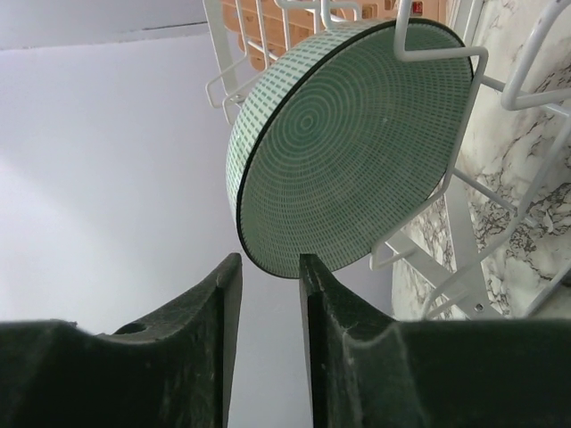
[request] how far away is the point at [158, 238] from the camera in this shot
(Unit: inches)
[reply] 28.6 inches
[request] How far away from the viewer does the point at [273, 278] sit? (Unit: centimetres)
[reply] 68.3 centimetres
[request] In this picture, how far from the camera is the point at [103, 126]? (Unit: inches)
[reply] 29.5 inches
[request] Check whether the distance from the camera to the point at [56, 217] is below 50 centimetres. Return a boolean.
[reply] False
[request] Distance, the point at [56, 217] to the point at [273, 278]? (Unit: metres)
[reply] 0.513 metres
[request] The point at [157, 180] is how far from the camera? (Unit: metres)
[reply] 0.725 metres
